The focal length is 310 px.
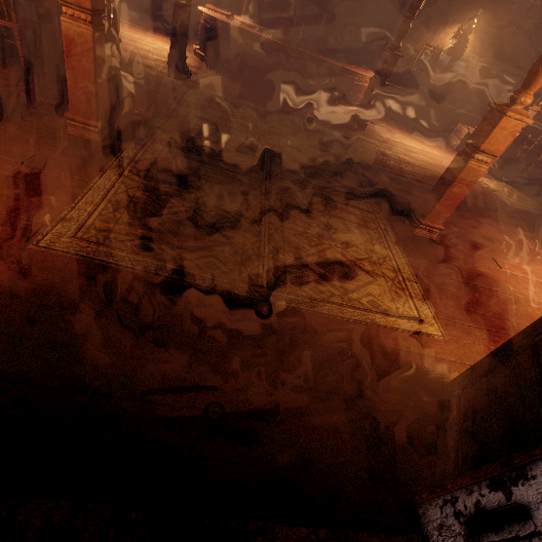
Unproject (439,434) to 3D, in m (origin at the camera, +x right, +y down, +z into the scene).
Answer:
(1.14, 1.11, 2.15)

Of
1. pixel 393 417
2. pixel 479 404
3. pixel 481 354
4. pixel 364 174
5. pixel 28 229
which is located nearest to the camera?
pixel 479 404

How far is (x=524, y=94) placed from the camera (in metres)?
3.34

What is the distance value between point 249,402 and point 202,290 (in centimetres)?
92

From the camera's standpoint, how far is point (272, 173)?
4.30 meters

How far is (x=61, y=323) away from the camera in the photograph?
6.14 feet

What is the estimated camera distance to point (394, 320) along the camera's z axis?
287 cm

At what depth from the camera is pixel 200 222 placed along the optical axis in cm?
299

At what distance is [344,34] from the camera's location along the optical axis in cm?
979

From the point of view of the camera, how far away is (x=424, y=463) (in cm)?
198

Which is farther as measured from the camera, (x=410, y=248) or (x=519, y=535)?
(x=410, y=248)

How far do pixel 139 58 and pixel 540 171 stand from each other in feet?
35.8

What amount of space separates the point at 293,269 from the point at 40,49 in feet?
16.9

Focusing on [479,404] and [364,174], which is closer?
[479,404]

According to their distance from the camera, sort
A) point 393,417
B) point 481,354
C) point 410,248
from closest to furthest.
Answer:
point 393,417
point 481,354
point 410,248

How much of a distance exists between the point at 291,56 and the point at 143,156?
619 cm

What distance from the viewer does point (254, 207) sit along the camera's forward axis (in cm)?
351

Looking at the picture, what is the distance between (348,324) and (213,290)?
117 centimetres

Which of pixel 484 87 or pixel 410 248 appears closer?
pixel 410 248

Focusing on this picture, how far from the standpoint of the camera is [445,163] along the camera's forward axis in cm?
803

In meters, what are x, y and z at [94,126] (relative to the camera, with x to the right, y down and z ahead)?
(-1.98, -1.61, 3.42)

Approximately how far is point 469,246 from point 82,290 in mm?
4949

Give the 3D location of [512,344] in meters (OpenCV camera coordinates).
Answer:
(1.52, 0.47, 2.02)
